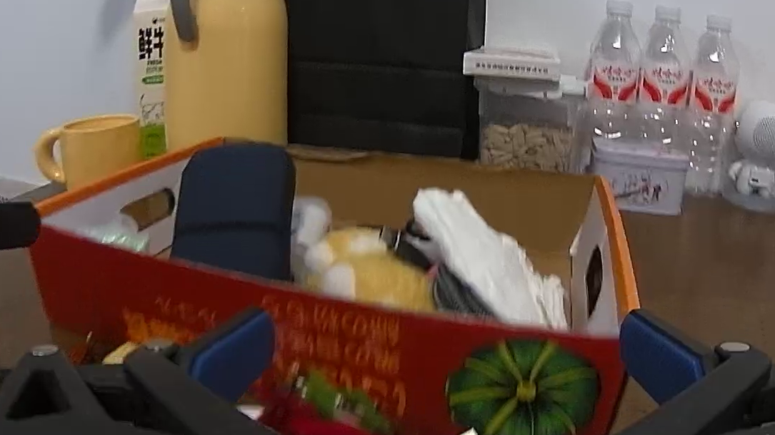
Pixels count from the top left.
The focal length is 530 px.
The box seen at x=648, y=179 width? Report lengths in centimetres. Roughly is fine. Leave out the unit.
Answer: 7
